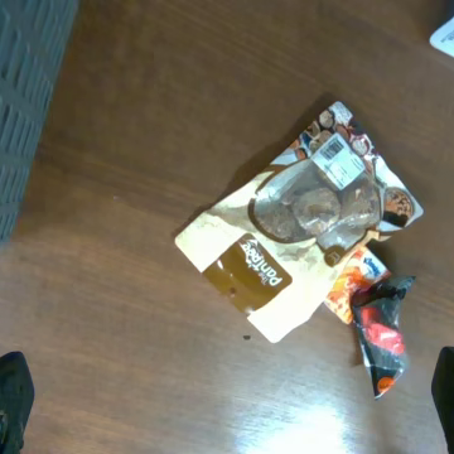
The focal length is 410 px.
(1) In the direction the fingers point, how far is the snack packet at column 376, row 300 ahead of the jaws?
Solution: Roughly 29.2 centimeters.
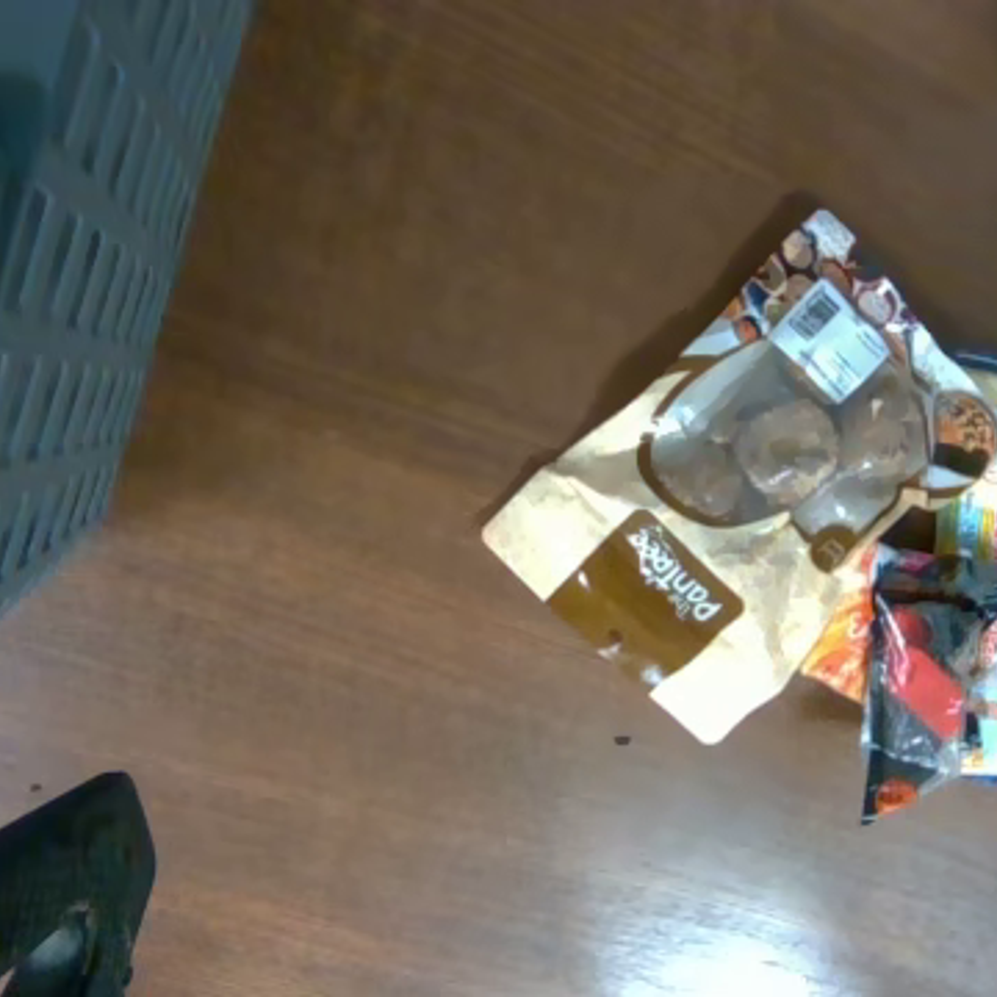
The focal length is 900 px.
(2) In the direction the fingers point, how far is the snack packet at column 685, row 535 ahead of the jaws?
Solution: Roughly 29.7 centimeters.
